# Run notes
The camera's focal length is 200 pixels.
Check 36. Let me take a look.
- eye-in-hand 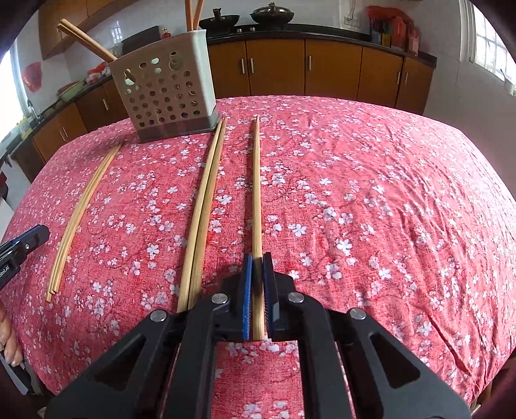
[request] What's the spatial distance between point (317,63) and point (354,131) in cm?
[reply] Approx. 120.3cm.
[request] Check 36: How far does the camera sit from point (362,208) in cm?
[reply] Approx. 15.6cm.
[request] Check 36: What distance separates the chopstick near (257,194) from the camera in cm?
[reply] Approx. 17.1cm.
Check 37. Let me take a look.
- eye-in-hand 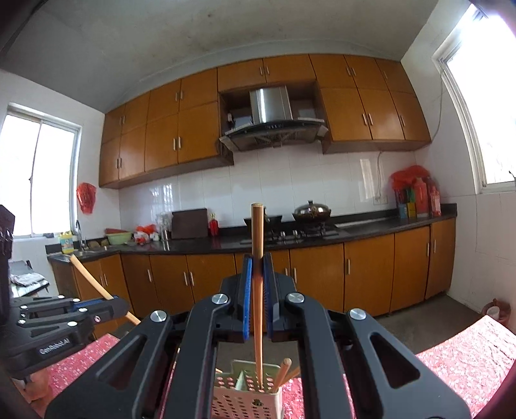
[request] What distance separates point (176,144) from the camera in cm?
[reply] Approx. 166.0cm.
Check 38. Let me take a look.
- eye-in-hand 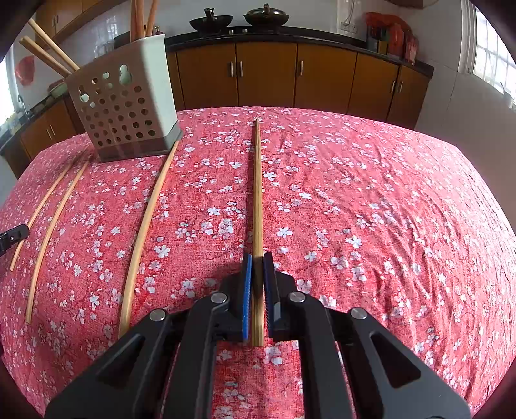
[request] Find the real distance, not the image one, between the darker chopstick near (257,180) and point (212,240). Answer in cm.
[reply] Approx. 7.1cm.
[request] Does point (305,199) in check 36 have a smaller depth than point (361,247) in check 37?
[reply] Yes.
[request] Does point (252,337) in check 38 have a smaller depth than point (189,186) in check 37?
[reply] Yes.
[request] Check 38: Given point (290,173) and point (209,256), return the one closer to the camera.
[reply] Point (209,256).
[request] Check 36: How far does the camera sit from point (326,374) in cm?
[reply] Approx. 3.8cm.
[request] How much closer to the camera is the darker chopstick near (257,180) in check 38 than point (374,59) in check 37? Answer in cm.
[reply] 119.2cm.
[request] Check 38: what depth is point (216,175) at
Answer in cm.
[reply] Approx. 19.2cm.
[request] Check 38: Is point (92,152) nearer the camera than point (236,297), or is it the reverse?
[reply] Point (236,297).
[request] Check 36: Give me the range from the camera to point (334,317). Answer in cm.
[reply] Approx. 6.7cm.
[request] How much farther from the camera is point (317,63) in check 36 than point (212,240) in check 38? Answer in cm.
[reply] 88.7cm.
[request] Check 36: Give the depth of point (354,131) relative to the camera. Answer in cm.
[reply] Approx. 24.5cm.
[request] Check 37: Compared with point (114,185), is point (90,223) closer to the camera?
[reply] Yes.
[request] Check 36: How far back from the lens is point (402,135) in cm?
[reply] Approx. 24.4cm.
